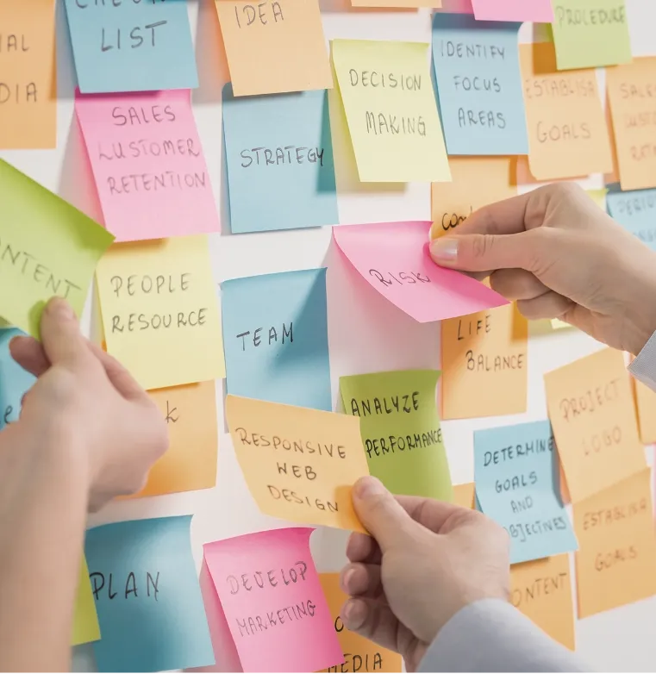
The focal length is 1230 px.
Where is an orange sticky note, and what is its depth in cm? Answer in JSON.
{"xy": [595, 421], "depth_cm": 74.3}
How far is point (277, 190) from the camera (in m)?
0.62
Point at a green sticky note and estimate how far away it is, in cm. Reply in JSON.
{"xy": [400, 430], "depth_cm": 67.3}
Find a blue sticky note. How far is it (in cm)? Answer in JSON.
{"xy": [278, 160], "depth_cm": 62.3}
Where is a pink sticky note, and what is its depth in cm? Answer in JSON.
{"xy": [412, 271], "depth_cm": 65.5}
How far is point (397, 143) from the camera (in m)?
0.65
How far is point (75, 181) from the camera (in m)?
0.58
